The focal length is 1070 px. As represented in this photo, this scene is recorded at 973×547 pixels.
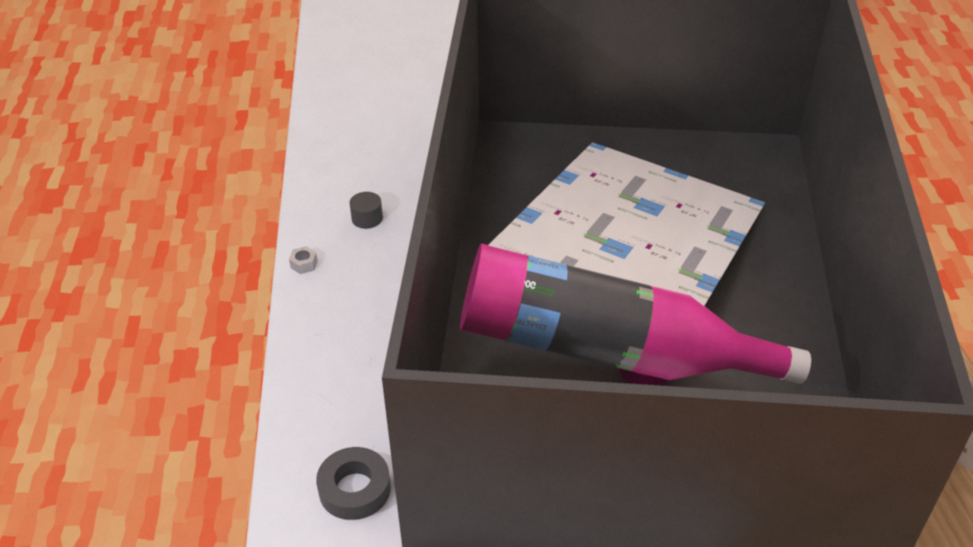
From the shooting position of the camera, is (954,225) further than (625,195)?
Yes

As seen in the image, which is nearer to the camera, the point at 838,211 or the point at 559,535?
the point at 559,535

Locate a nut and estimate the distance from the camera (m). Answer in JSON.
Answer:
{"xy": [303, 255], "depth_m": 1.137}

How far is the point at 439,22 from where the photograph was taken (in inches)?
58.11

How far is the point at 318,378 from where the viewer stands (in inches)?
40.30

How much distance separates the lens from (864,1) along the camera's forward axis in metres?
2.981

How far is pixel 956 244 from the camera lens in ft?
7.470

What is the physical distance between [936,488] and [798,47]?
0.592 m

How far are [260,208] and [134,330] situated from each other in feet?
1.352

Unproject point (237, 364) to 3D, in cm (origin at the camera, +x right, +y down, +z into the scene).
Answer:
(-47.7, 17.4, 205.6)

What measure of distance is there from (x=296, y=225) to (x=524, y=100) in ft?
1.032

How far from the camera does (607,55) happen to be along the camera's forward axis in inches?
48.30

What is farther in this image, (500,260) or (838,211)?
(838,211)

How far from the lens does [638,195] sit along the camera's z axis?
1165mm

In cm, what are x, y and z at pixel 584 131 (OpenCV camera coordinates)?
(11.8, -17.2, 129.1)

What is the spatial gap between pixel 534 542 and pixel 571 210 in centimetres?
38.2

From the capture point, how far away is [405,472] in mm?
813

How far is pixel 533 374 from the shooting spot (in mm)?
1019
